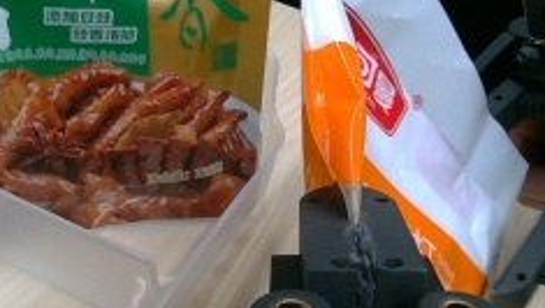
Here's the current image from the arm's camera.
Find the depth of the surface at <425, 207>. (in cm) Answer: 14.0 cm
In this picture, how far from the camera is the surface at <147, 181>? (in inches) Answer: 10.8 in
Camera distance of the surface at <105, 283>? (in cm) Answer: 23.3 cm
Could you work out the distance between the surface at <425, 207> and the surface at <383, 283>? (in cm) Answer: 6.8 cm
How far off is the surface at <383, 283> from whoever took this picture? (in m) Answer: 0.077 m
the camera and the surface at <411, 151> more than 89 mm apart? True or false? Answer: True
